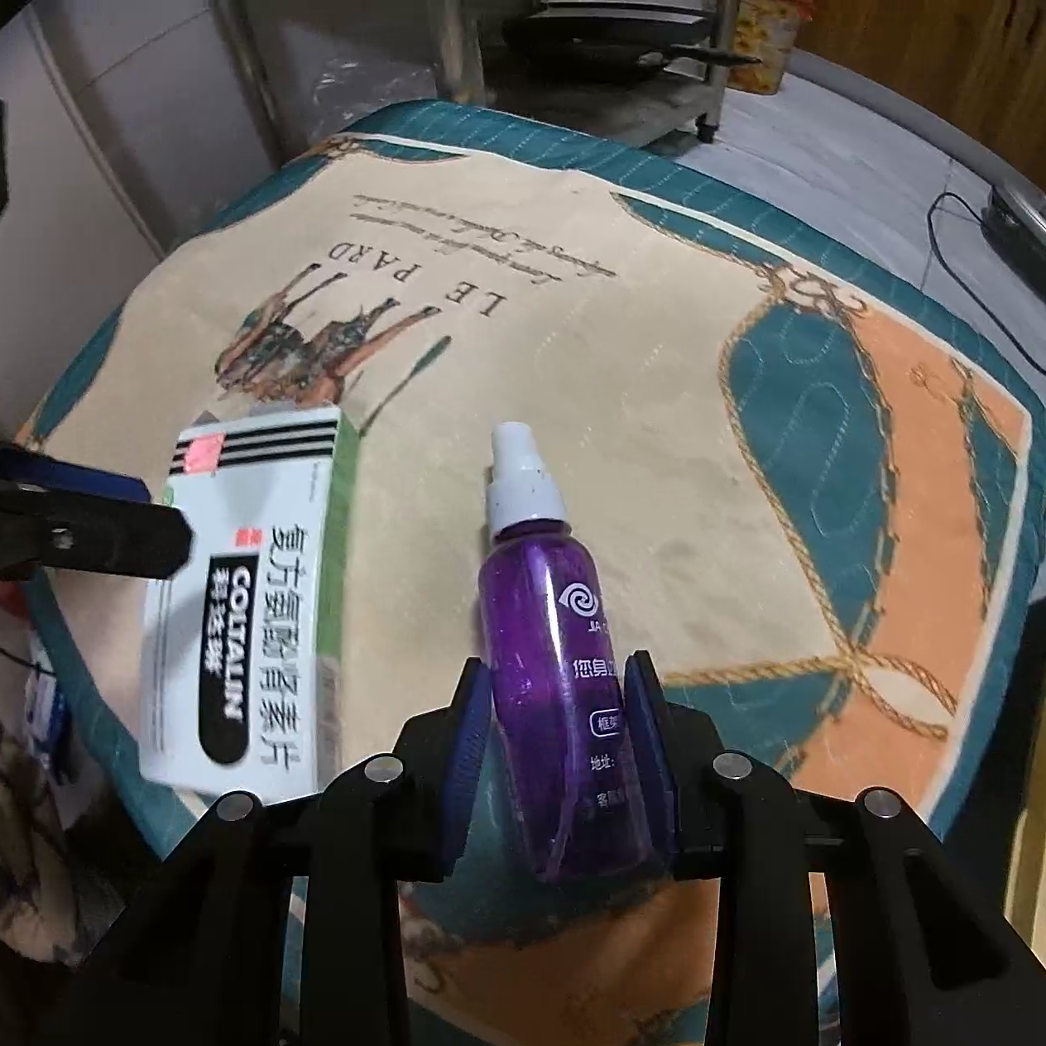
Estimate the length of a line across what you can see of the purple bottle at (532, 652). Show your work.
Actual size ≈ 2.9 cm
Edges: (490, 661), (609, 638)
Size in pixels = sqrt((609 - 490)^2 + (661 - 638)^2) = 121 px
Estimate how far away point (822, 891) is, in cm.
11.4
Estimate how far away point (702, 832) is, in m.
0.066
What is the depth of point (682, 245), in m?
0.201
